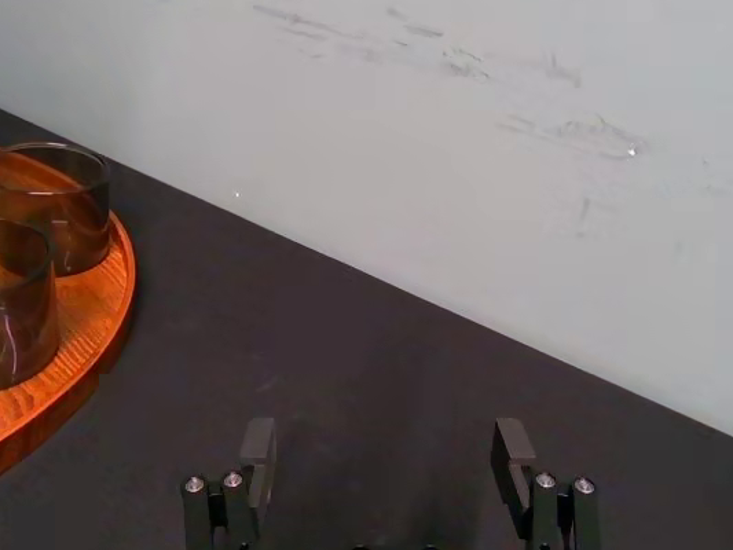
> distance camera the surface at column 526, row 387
364 millimetres
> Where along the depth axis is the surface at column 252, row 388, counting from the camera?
301 millimetres
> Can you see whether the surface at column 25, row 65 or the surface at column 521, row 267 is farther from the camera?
the surface at column 25, row 65
